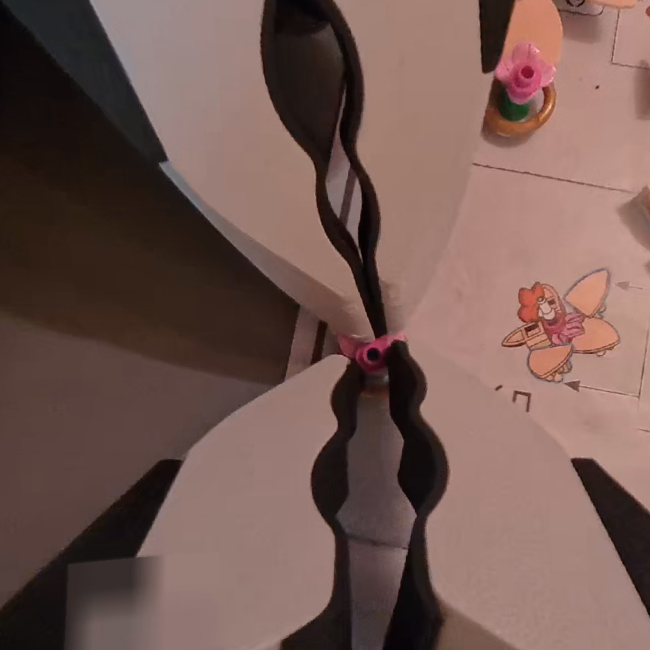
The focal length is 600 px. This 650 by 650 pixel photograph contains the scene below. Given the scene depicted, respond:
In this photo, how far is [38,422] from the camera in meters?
0.157

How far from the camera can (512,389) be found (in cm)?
14.7

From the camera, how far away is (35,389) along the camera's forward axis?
6.26 inches

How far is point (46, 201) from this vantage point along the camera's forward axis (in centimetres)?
17.2

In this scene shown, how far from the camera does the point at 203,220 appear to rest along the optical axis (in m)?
0.167

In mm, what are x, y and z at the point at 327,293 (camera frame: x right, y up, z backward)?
(1, 5, -125)

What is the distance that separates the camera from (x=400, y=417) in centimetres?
12.1

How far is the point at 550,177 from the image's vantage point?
0.160 metres

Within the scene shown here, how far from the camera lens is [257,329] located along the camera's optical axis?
0.158 meters

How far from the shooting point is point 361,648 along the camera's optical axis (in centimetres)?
13.3
